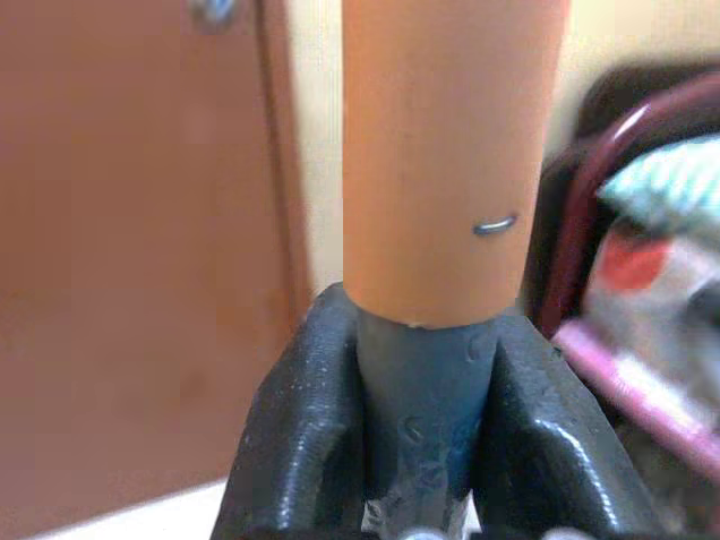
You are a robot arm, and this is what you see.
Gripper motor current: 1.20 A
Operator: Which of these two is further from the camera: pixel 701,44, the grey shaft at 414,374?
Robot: pixel 701,44
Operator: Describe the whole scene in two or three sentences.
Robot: Two dark gripper fingers are closed around the grey lower part of an upright cylinder, which has an orange upper part with a staple in it. Behind it, a reddish-brown door or panel is on the left and a pale wall is in the middle. On the right, there is a blurry dark red curved tube beside some patterned and pink items.
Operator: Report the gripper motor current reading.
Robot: The gripper motor current is 1.20 A.
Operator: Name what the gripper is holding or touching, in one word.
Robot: Cylinder
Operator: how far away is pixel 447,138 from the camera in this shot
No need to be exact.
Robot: 2 inches
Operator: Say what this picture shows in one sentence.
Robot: The picture shows a dark two-fingered gripper around an upright orange and grey cylinder, with a blurry indoor background.
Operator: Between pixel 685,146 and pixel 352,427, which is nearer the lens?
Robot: pixel 352,427
